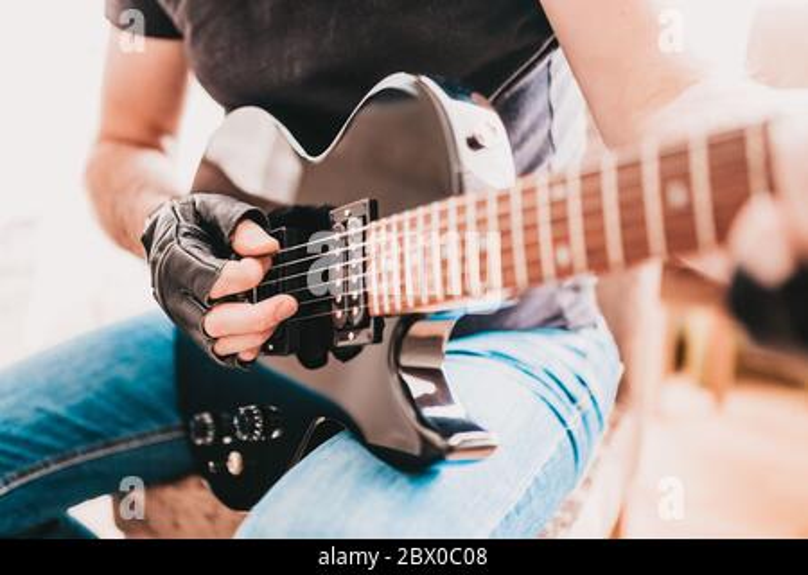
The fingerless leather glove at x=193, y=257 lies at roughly 77.1 cm from the camera.
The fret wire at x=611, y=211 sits 55.8 cm from the camera.
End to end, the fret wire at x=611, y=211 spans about 5.8 cm.
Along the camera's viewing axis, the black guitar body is 69.4 cm out.
